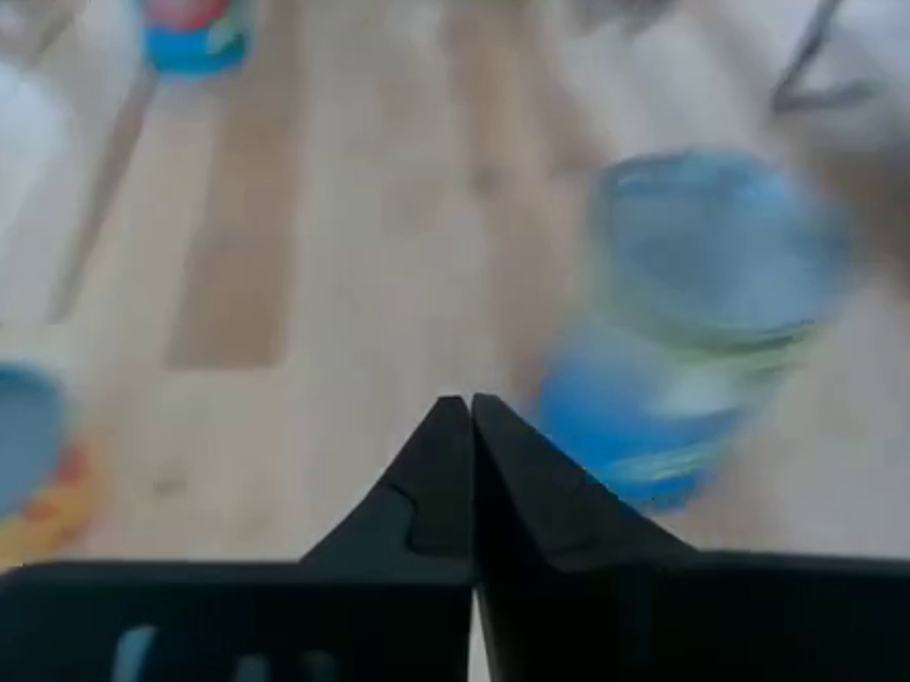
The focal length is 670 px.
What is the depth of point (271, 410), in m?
0.251
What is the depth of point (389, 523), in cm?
6.4
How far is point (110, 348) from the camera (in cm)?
27.0
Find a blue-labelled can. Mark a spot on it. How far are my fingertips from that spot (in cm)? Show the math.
Where the fingertips would meet: at (461, 427), depth: about 10.9 cm
Blue-labelled can: at (714, 277), depth: about 16.6 cm
Ahead = object depth - fingertip depth = 16.6 - 10.9 = 5.7 cm
Right of the fingertips: about 6.8 cm
Down from the fingertips: about -2.7 cm
Straight-line distance = sqrt(ahead^2 + right^2 + down^2) = sqrt(5.7^2 + 6.8^2 + (-2.7)^2) = 9.3 cm
